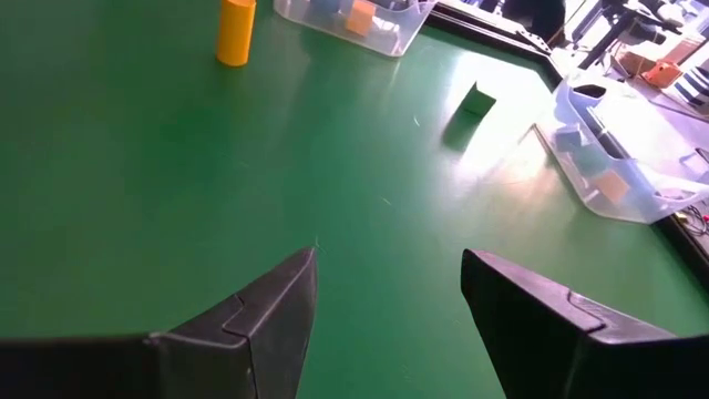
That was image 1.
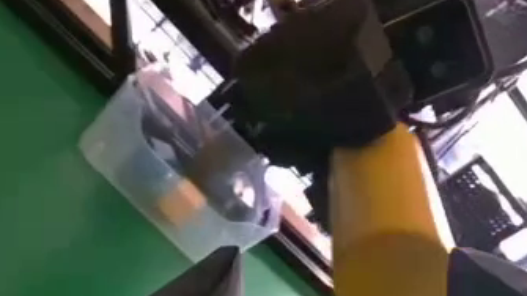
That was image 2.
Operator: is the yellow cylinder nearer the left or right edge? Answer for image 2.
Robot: right
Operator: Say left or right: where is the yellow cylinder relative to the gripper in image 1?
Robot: left
